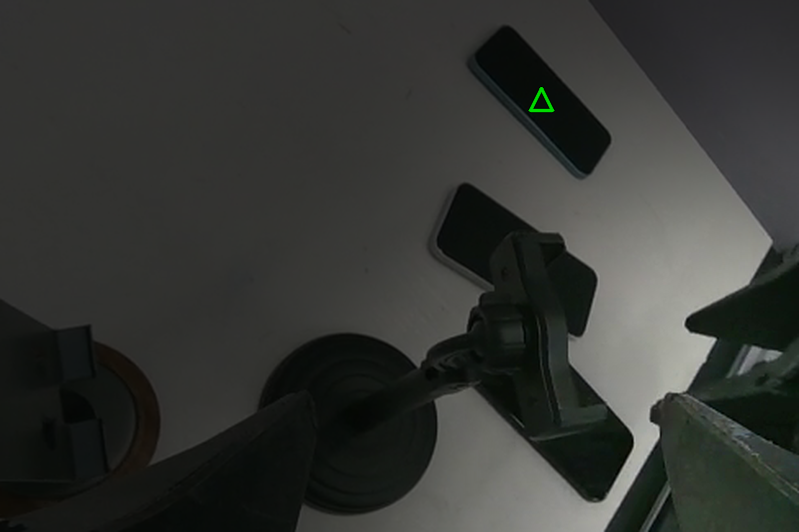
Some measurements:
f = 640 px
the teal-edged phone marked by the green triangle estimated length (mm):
144
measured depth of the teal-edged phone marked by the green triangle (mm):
570
